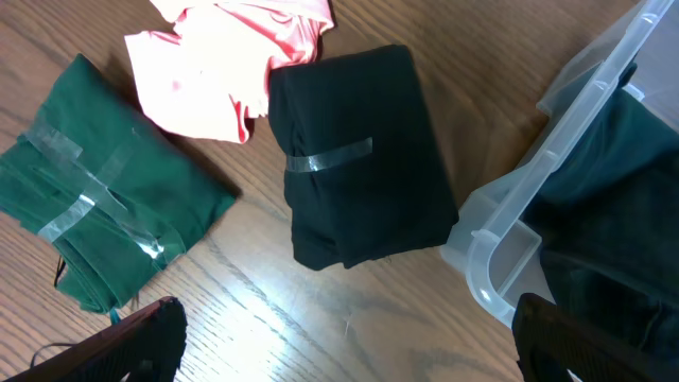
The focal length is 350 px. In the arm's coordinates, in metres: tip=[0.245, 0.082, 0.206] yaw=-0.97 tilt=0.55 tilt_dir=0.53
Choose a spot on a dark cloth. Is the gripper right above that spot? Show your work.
Dark cloth: pixel (373, 205)
Going straight down, the gripper lands at: (330, 255)
Gap right in the image ≈ 0.034 m
Gap up in the image ≈ 0.040 m
Image right, in the arm's axes = (cos(yaw), sin(yaw)) = (cos(-0.97), sin(-0.97)) = (0.565, -0.825)
Image up, in the arm's axes = (-sin(yaw), cos(yaw)) = (0.825, 0.565)
Move = gap right * image right + gap up * image up = 0.034 * (0.565, -0.825) + 0.040 * (0.825, 0.565) = (0.052, -0.005) m
Target = tip + move = (0.245, 0.082) + (0.052, -0.005) = (0.297, 0.077) m
Distance to move = sqrt(0.052^2 + (-0.005)^2) = 0.052 m
Lined up (within 0.02 m)? 0.052 >= 0.02, so no
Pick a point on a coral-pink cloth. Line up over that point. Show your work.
Coral-pink cloth: pixel (202, 68)
Going straight down, the gripper lands at: (330, 255)
Gap right in the image ≈ -0.112 m
Gap up in the image ≈ 0.157 m
Image right, in the arm's axes = (cos(yaw), sin(yaw)) = (cos(-0.97), sin(-0.97)) = (0.565, -0.825)
Image up, in the arm's axes = (-sin(yaw), cos(yaw)) = (0.825, 0.565)
Move = gap right * image right + gap up * image up = -0.112 * (0.565, -0.825) + 0.157 * (0.825, 0.565) = (0.066, 0.181) m
Target = tip + move = (0.245, 0.082) + (0.066, 0.181) = (0.311, 0.263) m
Distance to move = sqrt(0.066^2 + 0.181^2) = 0.193 m
Lined up already (within 0.02 m)? 0.193 >= 0.02, so no
